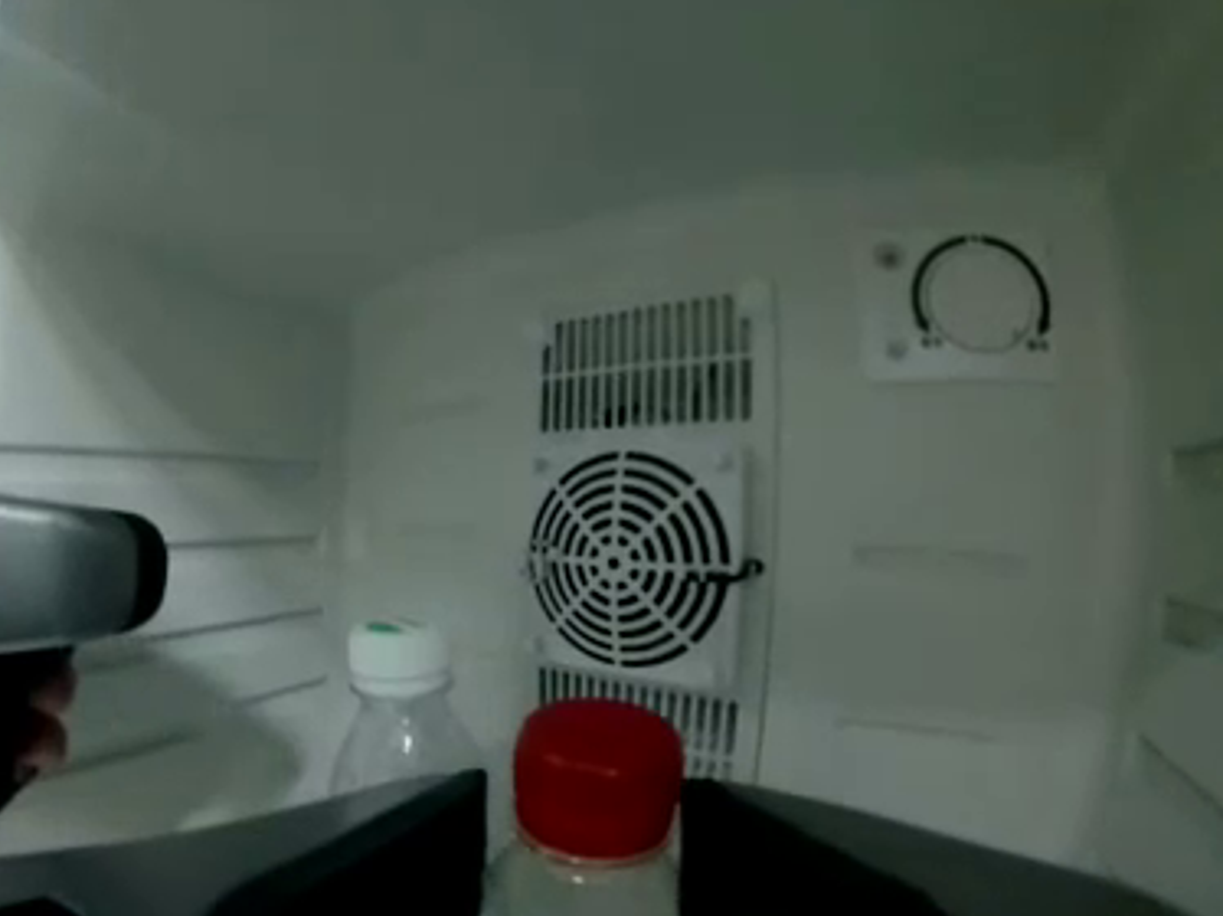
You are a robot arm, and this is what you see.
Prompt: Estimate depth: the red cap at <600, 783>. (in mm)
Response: About 74 mm

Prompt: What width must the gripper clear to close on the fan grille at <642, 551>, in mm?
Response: About 79 mm

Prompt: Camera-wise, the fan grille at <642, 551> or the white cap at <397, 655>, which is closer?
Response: The white cap

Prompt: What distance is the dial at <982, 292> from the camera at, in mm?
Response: About 124 mm

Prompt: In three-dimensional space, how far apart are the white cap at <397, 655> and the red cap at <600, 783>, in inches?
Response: About 3.4 in

